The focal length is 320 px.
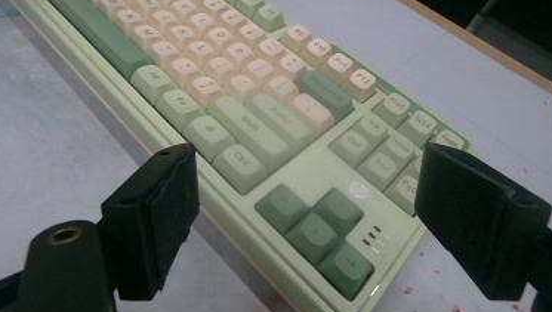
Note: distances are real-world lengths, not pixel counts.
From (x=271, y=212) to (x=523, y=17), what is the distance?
1654mm

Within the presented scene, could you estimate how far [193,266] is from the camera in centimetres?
14.7

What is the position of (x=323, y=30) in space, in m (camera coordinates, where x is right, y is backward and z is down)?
(0.047, -0.313, -0.123)

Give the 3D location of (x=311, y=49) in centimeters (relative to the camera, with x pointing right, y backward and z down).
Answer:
(2.4, -21.5, -7.2)

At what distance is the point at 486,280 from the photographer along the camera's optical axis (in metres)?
0.07

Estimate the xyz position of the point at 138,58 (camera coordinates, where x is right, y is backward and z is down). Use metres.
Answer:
(-0.077, -0.182, -0.055)

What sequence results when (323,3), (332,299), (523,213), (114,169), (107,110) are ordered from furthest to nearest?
(323,3), (107,110), (114,169), (332,299), (523,213)

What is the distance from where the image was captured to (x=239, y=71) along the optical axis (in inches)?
7.69

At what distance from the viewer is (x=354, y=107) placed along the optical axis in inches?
7.92

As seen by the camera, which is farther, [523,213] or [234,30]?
[234,30]

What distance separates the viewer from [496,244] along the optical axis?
0.07 metres

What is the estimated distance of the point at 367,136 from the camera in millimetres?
182

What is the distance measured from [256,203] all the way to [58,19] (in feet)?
0.56

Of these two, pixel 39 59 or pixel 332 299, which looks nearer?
pixel 332 299

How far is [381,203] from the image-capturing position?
16.3 cm

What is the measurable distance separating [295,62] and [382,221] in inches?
4.35

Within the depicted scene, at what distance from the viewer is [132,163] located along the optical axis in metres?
0.17

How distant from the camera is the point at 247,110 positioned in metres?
0.18

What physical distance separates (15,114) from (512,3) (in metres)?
1.70

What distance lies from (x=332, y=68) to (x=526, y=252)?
6.35 inches

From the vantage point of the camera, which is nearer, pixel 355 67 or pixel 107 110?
pixel 107 110

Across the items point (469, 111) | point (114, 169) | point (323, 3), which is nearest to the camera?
point (114, 169)

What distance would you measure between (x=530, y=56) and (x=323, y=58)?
159.4 centimetres
